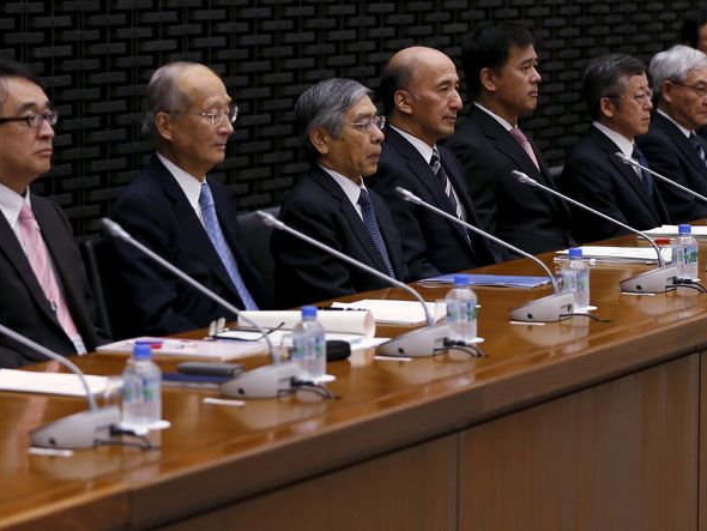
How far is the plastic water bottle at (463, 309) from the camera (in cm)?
617.1
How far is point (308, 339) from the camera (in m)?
5.484
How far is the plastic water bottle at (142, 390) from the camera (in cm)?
480.7
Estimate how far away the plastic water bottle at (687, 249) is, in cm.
769.9
